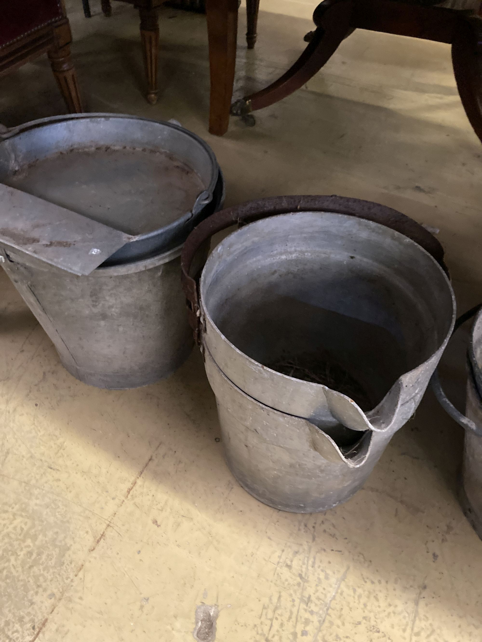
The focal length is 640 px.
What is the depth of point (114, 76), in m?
1.685
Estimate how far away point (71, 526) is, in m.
0.826
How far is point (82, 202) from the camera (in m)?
0.811
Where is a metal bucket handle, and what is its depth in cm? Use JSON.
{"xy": [288, 207], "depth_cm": 78.8}
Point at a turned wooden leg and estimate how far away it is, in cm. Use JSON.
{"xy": [150, 51], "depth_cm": 145.6}
